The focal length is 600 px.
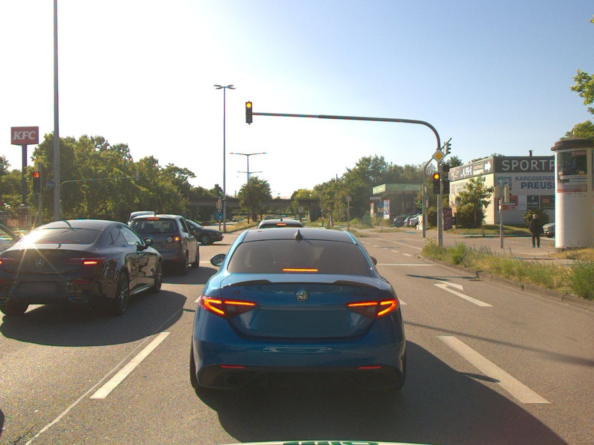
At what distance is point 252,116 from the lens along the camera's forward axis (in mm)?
24400

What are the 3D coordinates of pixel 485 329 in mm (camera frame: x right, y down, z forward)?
(2748, 1492, 8754)

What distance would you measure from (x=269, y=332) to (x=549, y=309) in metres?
7.83

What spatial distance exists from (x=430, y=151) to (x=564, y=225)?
5.85m

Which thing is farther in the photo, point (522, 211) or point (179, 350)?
point (522, 211)

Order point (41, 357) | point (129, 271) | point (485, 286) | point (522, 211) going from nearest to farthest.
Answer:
point (41, 357), point (129, 271), point (485, 286), point (522, 211)

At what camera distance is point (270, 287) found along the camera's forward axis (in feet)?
15.1

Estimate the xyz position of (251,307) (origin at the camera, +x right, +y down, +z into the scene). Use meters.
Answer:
(-0.35, 0.62, 4.62)

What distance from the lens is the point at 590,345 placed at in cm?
762

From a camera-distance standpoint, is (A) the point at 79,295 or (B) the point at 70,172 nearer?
(A) the point at 79,295

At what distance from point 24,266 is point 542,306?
886 cm

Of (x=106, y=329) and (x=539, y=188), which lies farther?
(x=539, y=188)

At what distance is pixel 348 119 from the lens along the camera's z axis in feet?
81.6

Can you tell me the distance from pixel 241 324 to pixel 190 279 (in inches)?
424

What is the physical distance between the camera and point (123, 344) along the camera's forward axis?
7.23 m

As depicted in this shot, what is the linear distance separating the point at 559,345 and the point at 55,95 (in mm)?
23420

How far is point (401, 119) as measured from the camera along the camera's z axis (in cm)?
2478

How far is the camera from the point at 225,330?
456 centimetres

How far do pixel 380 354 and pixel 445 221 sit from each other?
174ft

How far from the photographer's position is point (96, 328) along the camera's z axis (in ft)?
27.2

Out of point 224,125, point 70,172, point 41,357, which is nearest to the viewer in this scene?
point 41,357

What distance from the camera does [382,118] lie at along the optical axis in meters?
24.8

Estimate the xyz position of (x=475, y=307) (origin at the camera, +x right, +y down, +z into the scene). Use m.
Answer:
(3.19, 1.46, 10.73)
